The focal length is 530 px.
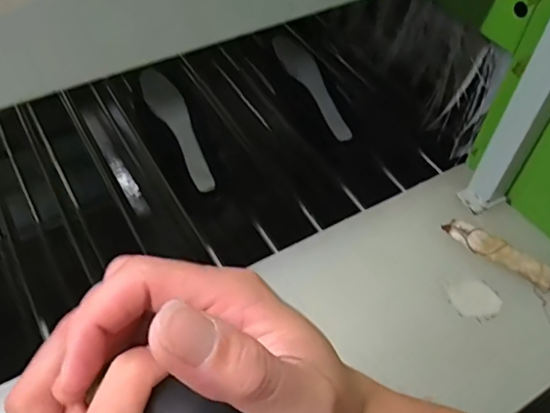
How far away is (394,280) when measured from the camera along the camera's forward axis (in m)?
0.53

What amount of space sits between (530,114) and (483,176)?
98 mm

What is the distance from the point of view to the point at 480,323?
1.649 ft

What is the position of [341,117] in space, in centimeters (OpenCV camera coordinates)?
(8.7, -11.7, 68.9)

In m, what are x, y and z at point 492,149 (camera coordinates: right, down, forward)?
(0.232, -0.061, 0.565)

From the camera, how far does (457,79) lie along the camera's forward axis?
2.019 feet

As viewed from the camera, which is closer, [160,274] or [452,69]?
[160,274]

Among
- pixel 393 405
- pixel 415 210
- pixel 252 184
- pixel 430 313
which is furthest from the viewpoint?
pixel 252 184

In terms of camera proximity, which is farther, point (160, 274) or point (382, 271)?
point (382, 271)

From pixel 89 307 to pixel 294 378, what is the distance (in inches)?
3.39

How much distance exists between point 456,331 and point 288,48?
44.1 cm

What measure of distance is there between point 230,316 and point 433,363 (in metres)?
0.34

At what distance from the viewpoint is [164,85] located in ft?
2.23

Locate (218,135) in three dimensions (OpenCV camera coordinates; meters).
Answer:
(-0.070, -0.088, 0.656)

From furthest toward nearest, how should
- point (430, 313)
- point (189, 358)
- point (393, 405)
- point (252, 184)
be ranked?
point (252, 184), point (430, 313), point (393, 405), point (189, 358)

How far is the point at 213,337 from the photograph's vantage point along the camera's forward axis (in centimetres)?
16.7

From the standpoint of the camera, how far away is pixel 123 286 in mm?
207

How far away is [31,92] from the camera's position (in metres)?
0.37

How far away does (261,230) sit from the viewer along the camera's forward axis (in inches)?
24.79

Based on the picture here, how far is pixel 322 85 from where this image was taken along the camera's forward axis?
0.71m

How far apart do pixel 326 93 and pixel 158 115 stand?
22.2cm

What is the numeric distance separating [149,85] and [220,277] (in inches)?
20.02

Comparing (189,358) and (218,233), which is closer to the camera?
(189,358)
